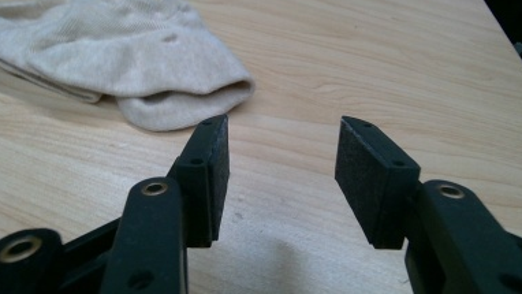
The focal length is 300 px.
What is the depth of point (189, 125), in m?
0.16
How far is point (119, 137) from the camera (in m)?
0.15
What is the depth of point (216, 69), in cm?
16.5
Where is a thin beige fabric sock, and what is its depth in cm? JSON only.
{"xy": [119, 44], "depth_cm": 16.2}
